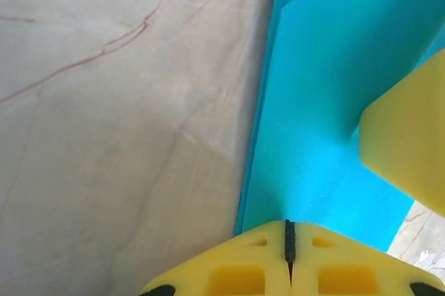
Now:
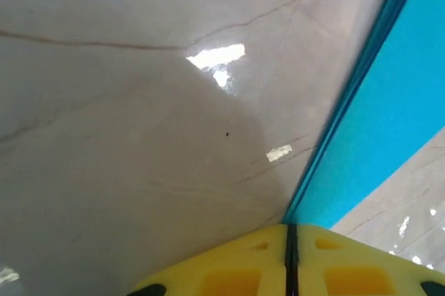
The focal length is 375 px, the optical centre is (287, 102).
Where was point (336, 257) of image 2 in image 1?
on the gripper
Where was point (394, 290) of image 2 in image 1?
on the gripper
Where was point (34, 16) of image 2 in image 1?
out of view
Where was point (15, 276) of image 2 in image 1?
out of view
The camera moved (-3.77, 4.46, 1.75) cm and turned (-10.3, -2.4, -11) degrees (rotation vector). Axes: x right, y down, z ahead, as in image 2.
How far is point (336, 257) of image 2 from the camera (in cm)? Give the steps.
Same point in image 1: it moves with the camera, so can't triangulate
Depth by eye ≈ 7.2 cm
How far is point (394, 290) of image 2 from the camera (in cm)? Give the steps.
Same point in image 1: it moves with the camera, so can't triangulate
Depth by eye ≈ 6.1 cm
